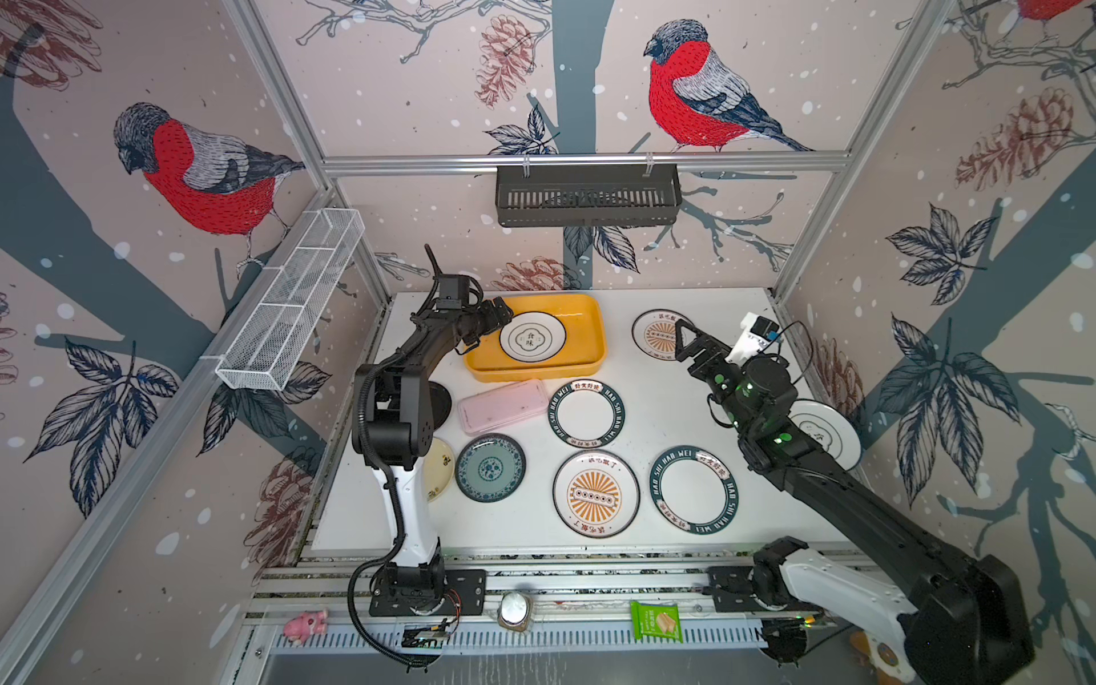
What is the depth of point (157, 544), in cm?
58.3
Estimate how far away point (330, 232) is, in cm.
93.9
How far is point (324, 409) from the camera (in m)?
0.975
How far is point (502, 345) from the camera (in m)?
1.088
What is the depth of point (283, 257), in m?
0.800
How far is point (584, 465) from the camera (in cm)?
89.1
